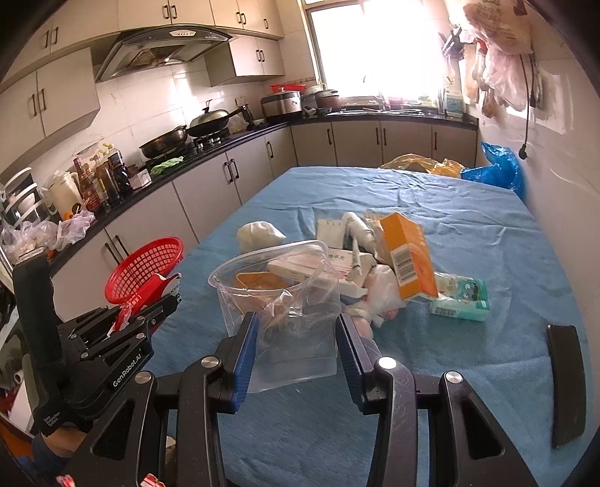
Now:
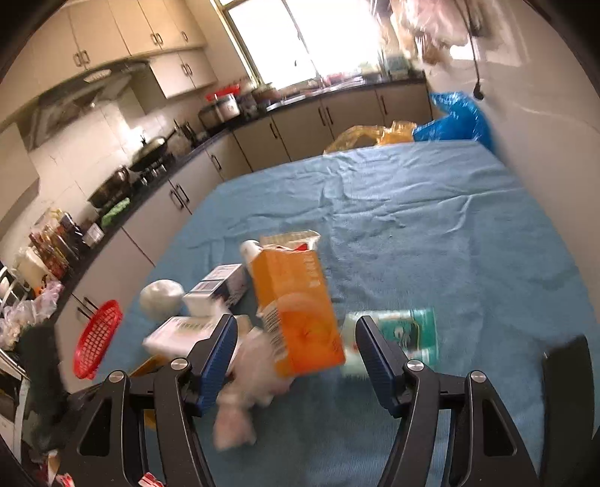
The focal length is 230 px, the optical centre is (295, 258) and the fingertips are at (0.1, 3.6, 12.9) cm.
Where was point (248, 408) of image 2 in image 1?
[370, 324]
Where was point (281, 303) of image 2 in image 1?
[410, 246]
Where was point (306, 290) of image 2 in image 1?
[419, 246]
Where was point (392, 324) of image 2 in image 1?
[463, 282]
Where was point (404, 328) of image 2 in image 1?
[470, 285]
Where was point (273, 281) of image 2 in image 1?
[404, 232]
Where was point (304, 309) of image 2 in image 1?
[420, 256]
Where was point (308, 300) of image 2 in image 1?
[421, 251]
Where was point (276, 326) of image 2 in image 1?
[404, 261]
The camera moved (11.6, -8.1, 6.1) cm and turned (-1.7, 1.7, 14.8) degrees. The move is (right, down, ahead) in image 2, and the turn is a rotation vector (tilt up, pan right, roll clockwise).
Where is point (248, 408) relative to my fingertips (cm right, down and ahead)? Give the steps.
In image 1: (370, 324)
Lens distortion: too large to triangulate
Estimated depth ≈ 15.3 cm
Right of the camera ≈ -3.8 cm
Down from the camera ≈ 12.0 cm
From the fingertips = (right, down, depth) − fingertips = (-3.8, 12.0, 15.3) − (0.1, 3.6, 12.9) = (-3.9, 8.4, 2.4) cm
Would the fingertips close on that exact spot? no
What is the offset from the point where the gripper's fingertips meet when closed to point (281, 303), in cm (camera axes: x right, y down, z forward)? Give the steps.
In image 1: (410, 246)
Lens distortion: too large to triangulate
Estimated depth ≈ 16.3 cm
Right of the camera = (x − centre x) × depth ÷ focal length = (281 − 295) × 16.3 ÷ 230 = -1.0 cm
Down from the camera = (y − centre y) × depth ÷ focal length = (303 − 258) × 16.3 ÷ 230 = 3.2 cm
From the fingertips = (right, down, depth) − fingertips = (-1.0, 3.2, 16.3) − (0.1, 3.6, 12.9) = (-1.1, -0.4, 3.4) cm
Would the fingertips close on that exact spot? no
